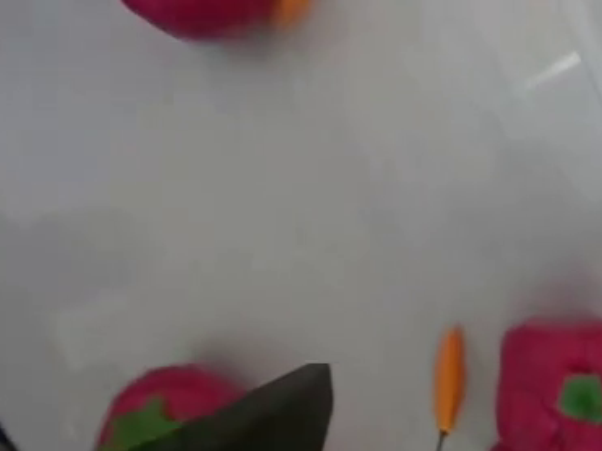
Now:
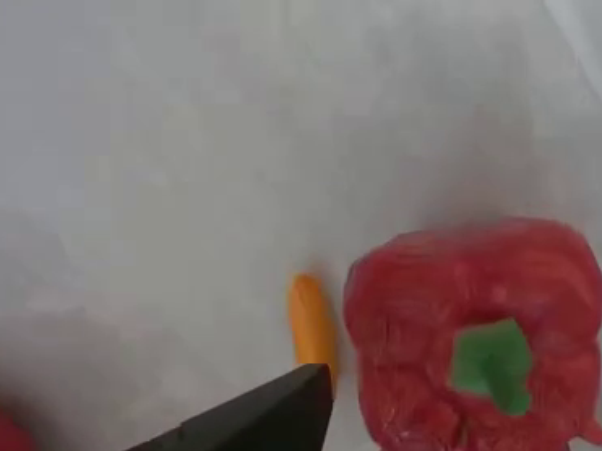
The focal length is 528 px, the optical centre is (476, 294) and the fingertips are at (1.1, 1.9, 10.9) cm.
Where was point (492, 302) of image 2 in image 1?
[588, 363]
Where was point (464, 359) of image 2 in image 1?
[567, 393]
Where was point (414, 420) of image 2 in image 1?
[529, 425]
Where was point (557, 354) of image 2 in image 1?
out of view
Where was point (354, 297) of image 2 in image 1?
[505, 348]
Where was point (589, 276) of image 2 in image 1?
out of view
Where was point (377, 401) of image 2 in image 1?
[508, 410]
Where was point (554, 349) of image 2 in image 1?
out of view
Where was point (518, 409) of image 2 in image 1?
[595, 429]
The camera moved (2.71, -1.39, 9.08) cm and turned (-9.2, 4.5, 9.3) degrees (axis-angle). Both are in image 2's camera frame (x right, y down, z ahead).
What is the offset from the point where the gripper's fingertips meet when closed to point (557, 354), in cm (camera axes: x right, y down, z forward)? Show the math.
Same point in image 1: out of view, so can't triangulate
Depth by eye ~ 13.0 cm
Right of the camera = (x - centre x) * depth / focal length = (557 - 476) * 13.0 / 528 = 2.0 cm
Down from the camera = (y - centre y) * depth / focal length = (354 - 294) * 13.0 / 528 = 1.5 cm
From the fingertips = (right, down, depth) - fingertips = (2.0, 1.5, 13.0) - (1.1, 1.9, 10.9) = (0.9, -0.4, 2.1) cm
Is that point where the fingertips would close? no
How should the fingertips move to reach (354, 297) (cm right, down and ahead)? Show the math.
Same point in image 1: (505, 348)
Lens distortion: small
Corrected for the turn = (505, 348) rotated by (9.2, -4.5, -9.3) degrees = (465, 261)
Parallax in x = 465 - 354 = 111 px
Pixels from centre = 465 - 476 = -11 px
Depth = (focal length * move right - pixels from centre * move ahead) / parallax = (528 * 2.71 - (-11) * 9.08) / 111 = (1430.88 - (-99.88)) / 111 = 1530.76 / 111 = 13.8 cm
Right of the camera = (x - centre x) * depth / focal length = (354 - 476) * 13.8 / 528 = -3.2 cm
Down from the camera = (y - centre y) * depth / focal length = (297 - 294) * 13.8 / 528 = 0.1 cm
From the fingertips = (right, down, depth) - fingertips = (-3.2, 0.1, 13.8) - (1.1, 1.9, 10.9) = (-4.3, -1.8, 2.9) cm
Is that point where the fingertips would close? no
